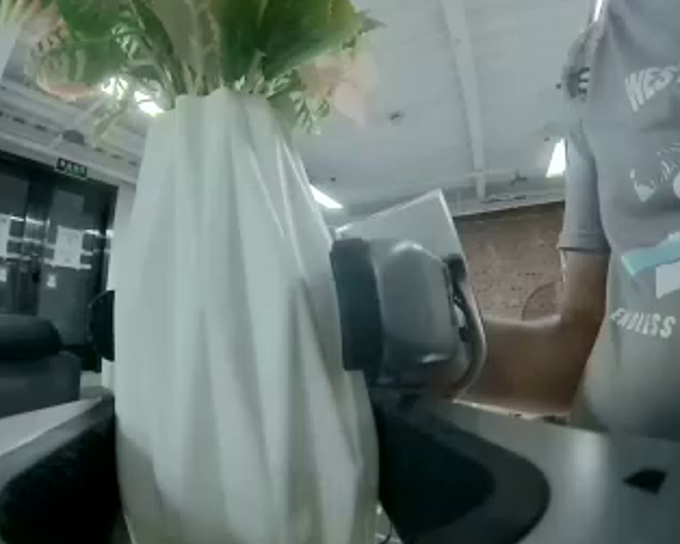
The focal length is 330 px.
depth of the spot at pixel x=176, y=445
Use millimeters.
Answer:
About 78 millimeters
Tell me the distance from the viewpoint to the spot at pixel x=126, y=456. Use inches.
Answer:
About 3.1 inches
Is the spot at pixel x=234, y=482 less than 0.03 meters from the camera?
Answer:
No
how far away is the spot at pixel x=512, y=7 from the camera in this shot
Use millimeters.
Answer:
About 1289 millimeters
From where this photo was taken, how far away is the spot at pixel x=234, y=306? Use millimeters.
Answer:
About 86 millimeters
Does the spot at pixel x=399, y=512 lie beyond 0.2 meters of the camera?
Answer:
No
